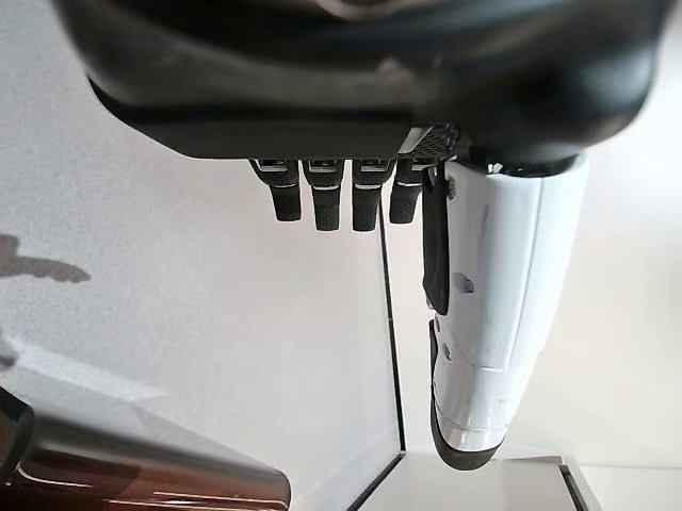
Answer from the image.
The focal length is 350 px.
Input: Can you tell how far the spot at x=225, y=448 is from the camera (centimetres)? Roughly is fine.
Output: Approximately 74 cm
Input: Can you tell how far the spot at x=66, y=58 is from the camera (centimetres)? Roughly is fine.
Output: Approximately 56 cm
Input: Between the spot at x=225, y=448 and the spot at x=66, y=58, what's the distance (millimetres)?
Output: Approximately 791 mm
